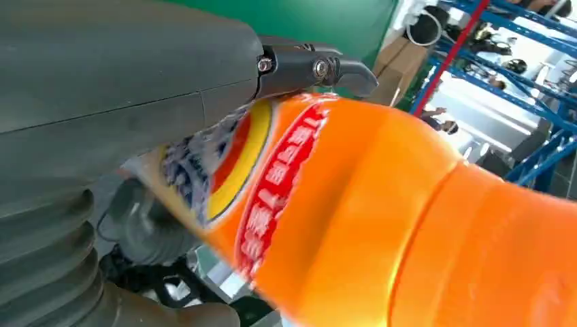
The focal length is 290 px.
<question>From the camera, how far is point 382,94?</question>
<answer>37.7 inches</answer>
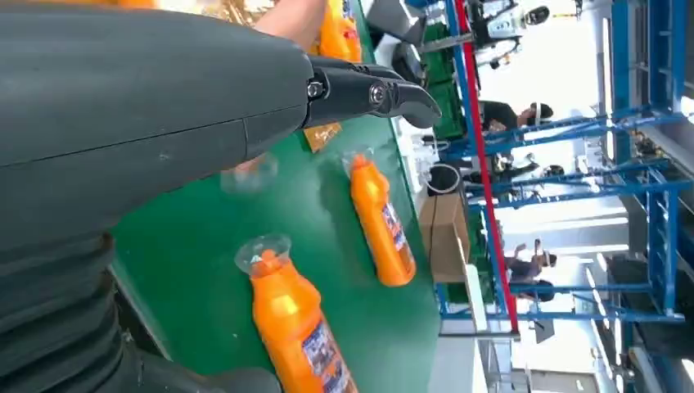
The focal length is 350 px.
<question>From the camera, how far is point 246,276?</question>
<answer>15.8 inches</answer>
